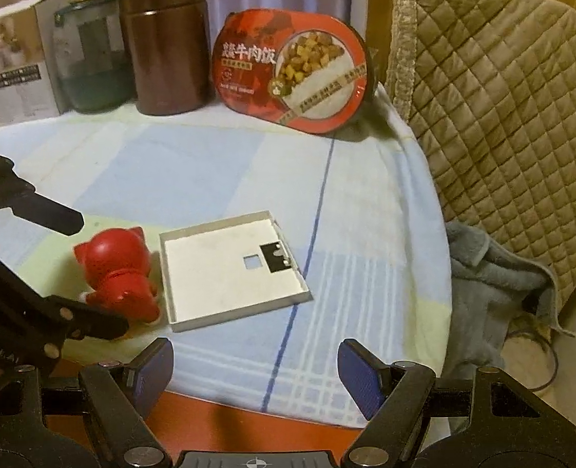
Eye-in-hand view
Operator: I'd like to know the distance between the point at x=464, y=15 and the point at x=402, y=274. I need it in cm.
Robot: 33.5 cm
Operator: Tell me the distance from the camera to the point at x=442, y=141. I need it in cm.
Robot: 45.2 cm
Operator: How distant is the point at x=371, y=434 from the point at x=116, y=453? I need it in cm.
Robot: 4.6 cm
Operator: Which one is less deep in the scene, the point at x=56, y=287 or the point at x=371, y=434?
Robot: the point at x=371, y=434
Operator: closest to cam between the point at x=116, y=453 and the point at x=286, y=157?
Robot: the point at x=116, y=453
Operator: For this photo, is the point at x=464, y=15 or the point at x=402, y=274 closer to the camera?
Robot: the point at x=402, y=274
